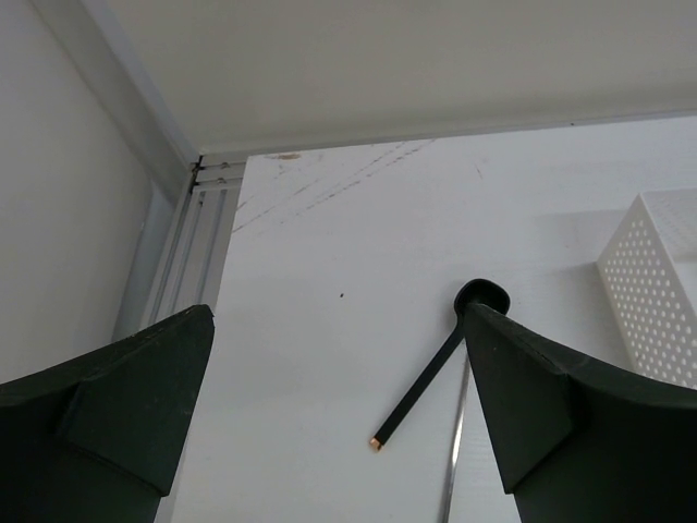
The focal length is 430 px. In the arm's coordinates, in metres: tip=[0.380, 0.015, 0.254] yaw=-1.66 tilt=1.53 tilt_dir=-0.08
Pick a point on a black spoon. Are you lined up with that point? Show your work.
Black spoon: pixel (436, 371)
Going straight down, the gripper lands at: (384, 463)
Gap right in the picture ≈ 0.048 m
Gap up in the picture ≈ 0.070 m
Picture right, in the arm's axes = (cos(yaw), sin(yaw)) = (cos(-1.66), sin(-1.66)) = (-0.089, -0.996)
Picture up, in the arm's axes = (-sin(yaw), cos(yaw)) = (0.996, -0.089)
Move = gap right × picture right + gap up × picture up = 0.048 × (-0.089, -0.996) + 0.070 × (0.996, -0.089) = (0.065, -0.054) m
New position = tip + move = (0.380, 0.015) + (0.065, -0.054) = (0.445, -0.039) m
Length of the move = √(0.065² + (-0.054)²) = 0.085 m
Lined up (within 0.02 m)? 0.085 ≥ 0.02, so no
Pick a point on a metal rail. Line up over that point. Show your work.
Metal rail: pixel (206, 218)
Going straight down, the gripper lands at: (384, 463)
Gap right in the picture ≈ -0.213 m
Gap up in the picture ≈ 0.295 m
Picture right, in the arm's axes = (cos(yaw), sin(yaw)) = (cos(-1.66), sin(-1.66)) = (-0.089, -0.996)
Picture up, in the arm's axes = (-sin(yaw), cos(yaw)) = (0.996, -0.089)
Move = gap right × picture right + gap up × picture up = -0.213 × (-0.089, -0.996) + 0.295 × (0.996, -0.089) = (0.313, 0.186) m
New position = tip + move = (0.380, 0.015) + (0.313, 0.186) = (0.693, 0.201) m
Length of the move = √(0.313² + 0.186²) = 0.364 m
Already lined up (within 0.02 m)? 0.364 ≥ 0.02, so no
